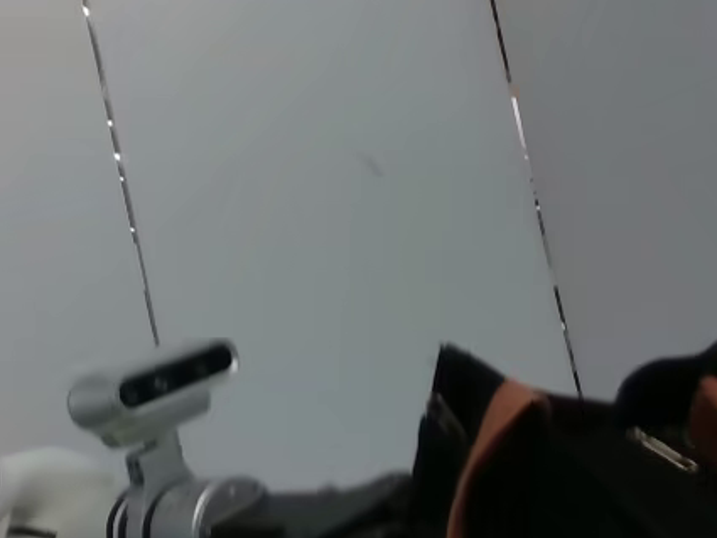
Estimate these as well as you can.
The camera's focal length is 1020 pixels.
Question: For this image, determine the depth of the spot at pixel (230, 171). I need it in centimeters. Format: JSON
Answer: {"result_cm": 96.1}

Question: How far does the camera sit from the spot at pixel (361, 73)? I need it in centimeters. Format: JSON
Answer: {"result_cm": 101.2}

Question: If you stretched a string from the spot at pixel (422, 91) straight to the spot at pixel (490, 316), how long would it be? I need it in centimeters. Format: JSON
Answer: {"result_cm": 23.9}

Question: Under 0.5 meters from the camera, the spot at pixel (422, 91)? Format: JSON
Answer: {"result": false}

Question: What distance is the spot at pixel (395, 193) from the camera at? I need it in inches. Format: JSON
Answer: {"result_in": 40.1}

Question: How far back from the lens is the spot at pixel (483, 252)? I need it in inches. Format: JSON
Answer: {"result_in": 41.3}

